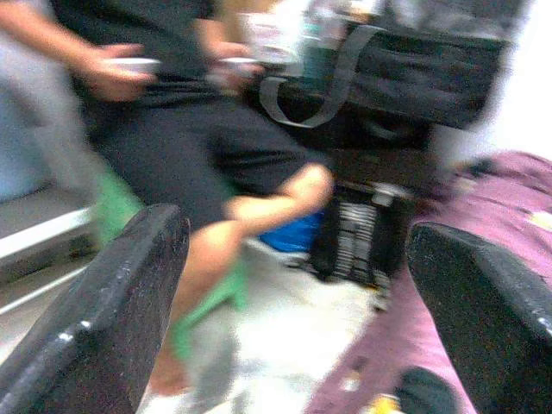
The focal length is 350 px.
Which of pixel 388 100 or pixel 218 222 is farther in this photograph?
pixel 388 100

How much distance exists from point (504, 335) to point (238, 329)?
1128 millimetres

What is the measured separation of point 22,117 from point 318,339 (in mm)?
1067

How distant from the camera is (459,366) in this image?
7.8 cm

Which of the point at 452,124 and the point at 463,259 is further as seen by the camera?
the point at 452,124

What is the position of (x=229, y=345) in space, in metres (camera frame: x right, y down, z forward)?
(-0.145, 0.420, 1.059)

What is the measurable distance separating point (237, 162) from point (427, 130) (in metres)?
0.557

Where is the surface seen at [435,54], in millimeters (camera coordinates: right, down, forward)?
(408, -391, 909)

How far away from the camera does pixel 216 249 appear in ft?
2.063

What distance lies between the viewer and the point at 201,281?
64.6 centimetres

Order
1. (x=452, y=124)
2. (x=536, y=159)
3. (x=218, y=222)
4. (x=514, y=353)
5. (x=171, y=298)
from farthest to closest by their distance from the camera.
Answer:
(x=536, y=159), (x=452, y=124), (x=218, y=222), (x=171, y=298), (x=514, y=353)

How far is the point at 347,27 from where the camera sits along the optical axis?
100.4cm

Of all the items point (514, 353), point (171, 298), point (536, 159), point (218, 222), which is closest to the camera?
point (514, 353)

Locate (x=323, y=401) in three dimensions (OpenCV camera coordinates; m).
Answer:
(0.115, 0.500, 0.898)

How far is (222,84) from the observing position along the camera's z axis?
0.910 m

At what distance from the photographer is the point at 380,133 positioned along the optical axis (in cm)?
103.6

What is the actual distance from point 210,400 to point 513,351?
99.2 centimetres

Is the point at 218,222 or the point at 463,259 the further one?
the point at 218,222

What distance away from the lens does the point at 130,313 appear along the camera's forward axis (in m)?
0.064

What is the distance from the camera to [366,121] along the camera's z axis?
1.048m

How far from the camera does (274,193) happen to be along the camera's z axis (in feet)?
2.962

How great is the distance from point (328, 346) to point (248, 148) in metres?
0.646

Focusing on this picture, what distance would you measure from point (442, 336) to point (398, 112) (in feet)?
3.261
